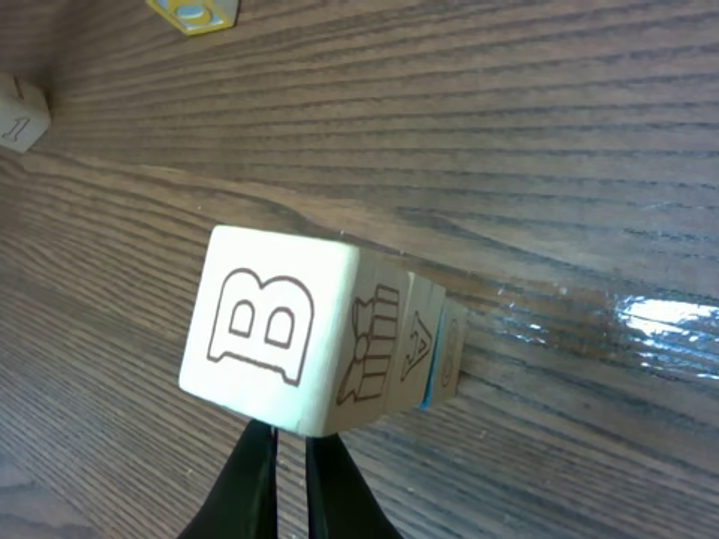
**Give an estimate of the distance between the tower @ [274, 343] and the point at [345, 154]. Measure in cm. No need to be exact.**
About 12 centimetres.

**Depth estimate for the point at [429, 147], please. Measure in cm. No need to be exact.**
About 17 centimetres.

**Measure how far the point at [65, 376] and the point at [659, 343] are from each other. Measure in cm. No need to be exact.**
About 24 centimetres.

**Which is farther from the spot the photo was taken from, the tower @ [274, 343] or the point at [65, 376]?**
The point at [65, 376].

